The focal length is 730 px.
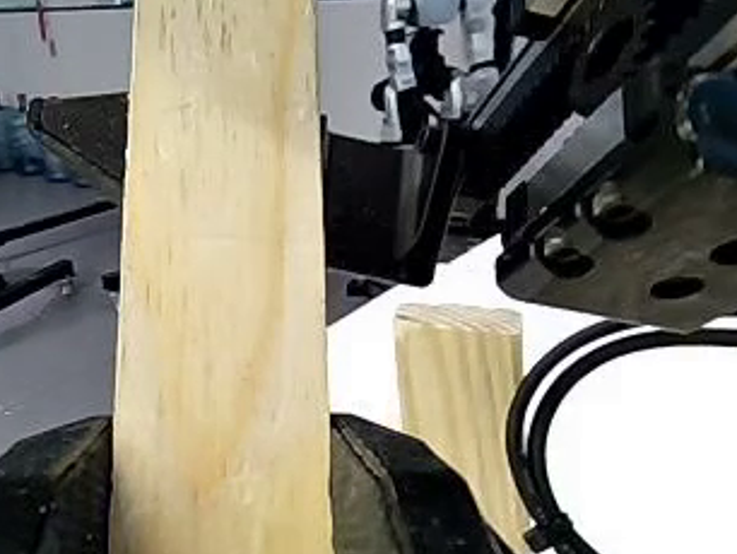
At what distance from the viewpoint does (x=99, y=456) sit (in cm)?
8.3

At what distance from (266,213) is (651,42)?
6.1 cm

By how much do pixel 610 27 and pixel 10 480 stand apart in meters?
0.110

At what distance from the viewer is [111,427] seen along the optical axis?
0.090 meters

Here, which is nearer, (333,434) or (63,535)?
(63,535)

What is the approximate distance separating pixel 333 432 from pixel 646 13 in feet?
0.253

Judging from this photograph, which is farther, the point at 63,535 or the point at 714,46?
the point at 714,46

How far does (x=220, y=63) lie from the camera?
11.4 cm

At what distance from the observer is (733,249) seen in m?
0.123

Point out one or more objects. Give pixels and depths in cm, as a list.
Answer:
- tilted leg [222,225]: 10.3 cm

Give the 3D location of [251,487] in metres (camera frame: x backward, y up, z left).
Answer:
(-0.088, -0.026, 0.014)

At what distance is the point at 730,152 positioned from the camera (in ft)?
0.353

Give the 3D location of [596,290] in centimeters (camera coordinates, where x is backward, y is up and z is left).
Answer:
(-13.2, -0.3, -3.7)

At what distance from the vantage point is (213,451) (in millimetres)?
89

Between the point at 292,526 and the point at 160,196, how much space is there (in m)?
0.051

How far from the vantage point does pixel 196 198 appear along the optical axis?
10.5 centimetres

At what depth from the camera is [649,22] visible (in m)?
0.120

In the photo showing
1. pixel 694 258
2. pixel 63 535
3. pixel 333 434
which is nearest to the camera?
pixel 63 535
